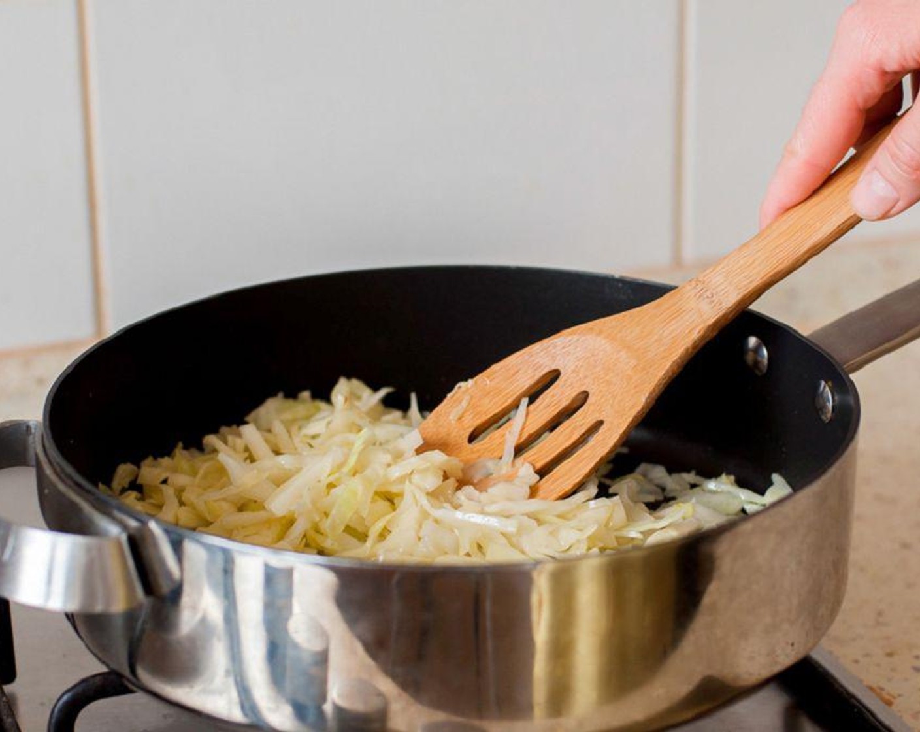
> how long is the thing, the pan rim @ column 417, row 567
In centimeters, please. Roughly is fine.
23 centimeters.
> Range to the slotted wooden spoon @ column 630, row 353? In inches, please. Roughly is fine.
28 inches.
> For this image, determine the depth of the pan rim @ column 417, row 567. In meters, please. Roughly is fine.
0.56 meters.
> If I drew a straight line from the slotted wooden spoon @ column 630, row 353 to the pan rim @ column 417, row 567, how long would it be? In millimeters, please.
187 millimeters.
